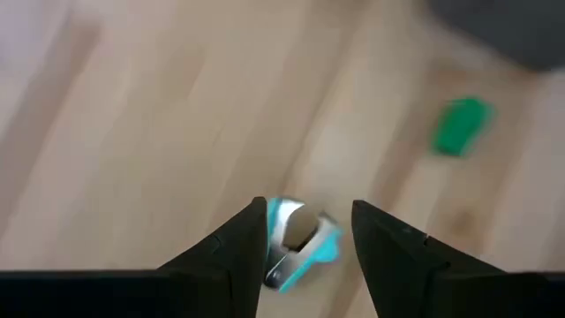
find the forward offset of the cyan staple remover seen at (305, 258) from the fingertips along the gripper's pointing direction
Answer in millimeters. Answer in JSON.
Answer: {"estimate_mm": 43}
For alignment with the cyan staple remover seen at (305, 258), how much vertical motion in the tool frame does the gripper need (millimeters)? Answer in JSON. Count up as positive.
Answer: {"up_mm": -56}
